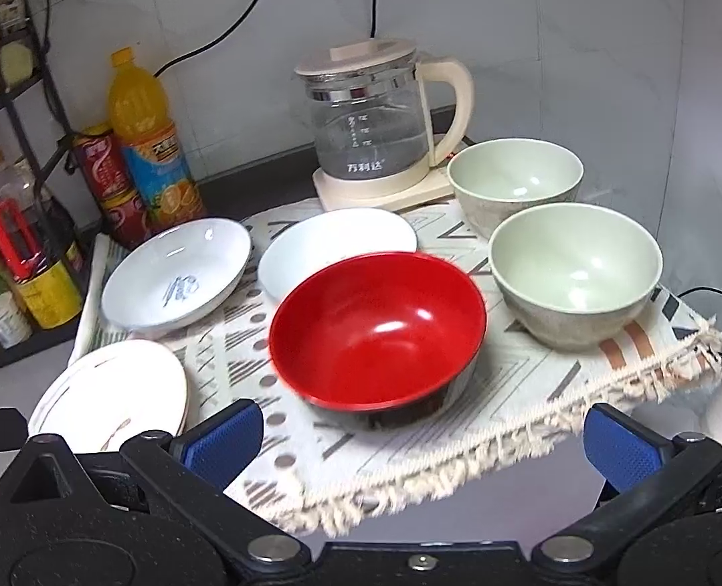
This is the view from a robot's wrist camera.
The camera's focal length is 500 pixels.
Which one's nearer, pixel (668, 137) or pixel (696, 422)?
Pixel (696, 422).
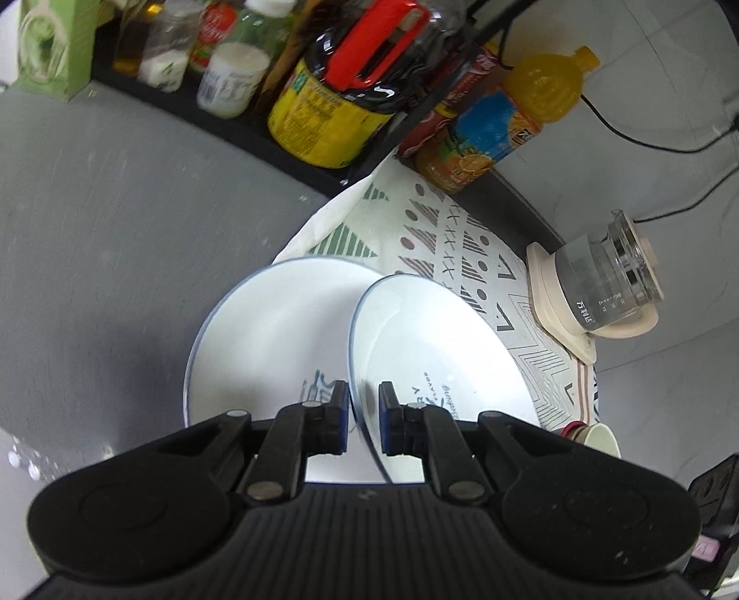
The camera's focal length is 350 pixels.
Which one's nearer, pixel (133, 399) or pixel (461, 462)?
Pixel (461, 462).
